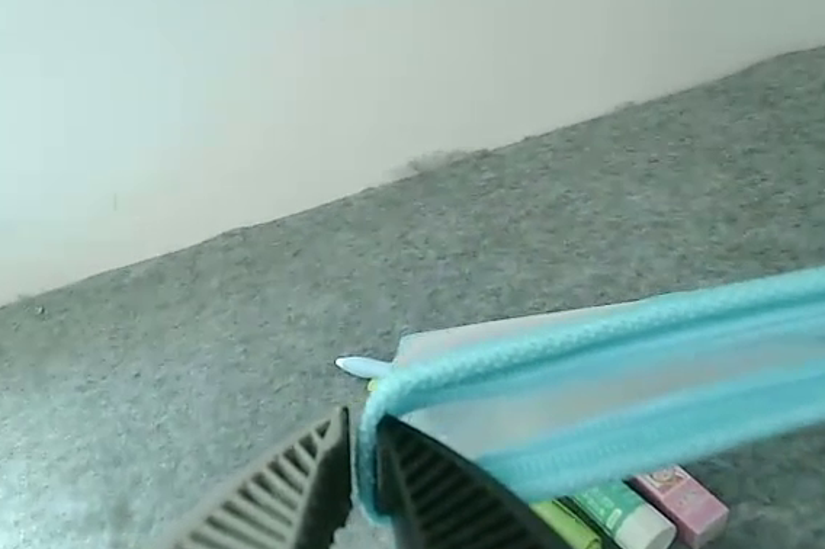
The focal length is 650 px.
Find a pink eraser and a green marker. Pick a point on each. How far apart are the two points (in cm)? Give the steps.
Pink eraser: at (697, 513), depth ~ 23.2 cm
Green marker: at (572, 523), depth ~ 24.1 cm
Offset across the image ~ 4.2 cm
Depth offset = 24.1 - 23.2 = 0.9 cm
Total distance = sqrt(offset across the image**2 + depth offset**2) = sqrt(4.2**2 + 0.9**2) = 4.3 cm
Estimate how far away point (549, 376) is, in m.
0.133
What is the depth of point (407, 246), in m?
0.381
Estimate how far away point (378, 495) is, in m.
0.121
